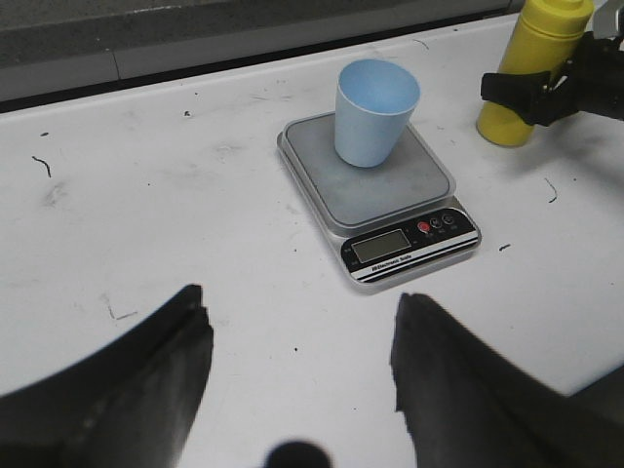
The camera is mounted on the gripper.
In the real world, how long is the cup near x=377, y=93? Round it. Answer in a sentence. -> From one end to the other, the cup near x=377, y=93 is roughly 10 centimetres.
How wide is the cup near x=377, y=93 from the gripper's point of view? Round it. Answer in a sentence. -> The physical width of the cup near x=377, y=93 comes out to 7 centimetres.
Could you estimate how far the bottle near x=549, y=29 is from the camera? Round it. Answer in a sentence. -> From the viewpoint of this photo, the bottle near x=549, y=29 is 45 centimetres away.
